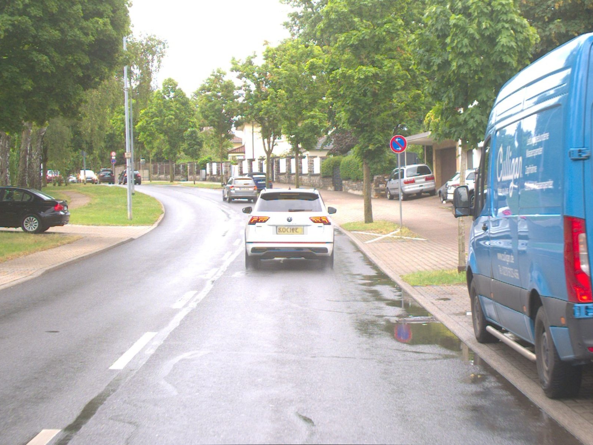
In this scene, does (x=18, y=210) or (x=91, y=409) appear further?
(x=18, y=210)

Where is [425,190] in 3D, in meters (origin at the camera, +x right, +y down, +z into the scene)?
(6.57, -1.60, 64.57)

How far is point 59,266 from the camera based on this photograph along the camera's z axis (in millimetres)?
25350

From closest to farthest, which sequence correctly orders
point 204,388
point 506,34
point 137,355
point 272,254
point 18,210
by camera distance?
point 204,388 → point 137,355 → point 506,34 → point 272,254 → point 18,210

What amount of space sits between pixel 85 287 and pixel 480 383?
12.0m

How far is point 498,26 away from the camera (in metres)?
21.0

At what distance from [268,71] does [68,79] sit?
46.5 meters

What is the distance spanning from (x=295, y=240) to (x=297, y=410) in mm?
15567

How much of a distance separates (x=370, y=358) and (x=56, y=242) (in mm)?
23364

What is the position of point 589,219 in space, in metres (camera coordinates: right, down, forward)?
(1.90, -0.02, 8.24)

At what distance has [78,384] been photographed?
10442 millimetres

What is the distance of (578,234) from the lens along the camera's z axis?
8319 millimetres

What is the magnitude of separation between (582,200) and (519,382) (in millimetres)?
2729

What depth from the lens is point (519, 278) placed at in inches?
418

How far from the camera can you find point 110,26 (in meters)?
33.2

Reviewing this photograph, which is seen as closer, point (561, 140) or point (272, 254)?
point (561, 140)

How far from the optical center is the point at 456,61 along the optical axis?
2195 cm

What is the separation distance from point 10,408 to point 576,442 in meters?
4.13

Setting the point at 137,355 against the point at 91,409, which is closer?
the point at 91,409

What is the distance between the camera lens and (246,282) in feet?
73.9

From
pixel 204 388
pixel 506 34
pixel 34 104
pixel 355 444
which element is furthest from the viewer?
pixel 34 104

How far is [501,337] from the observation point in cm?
1214

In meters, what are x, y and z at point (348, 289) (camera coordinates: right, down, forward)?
(0.86, 1.10, 20.89)
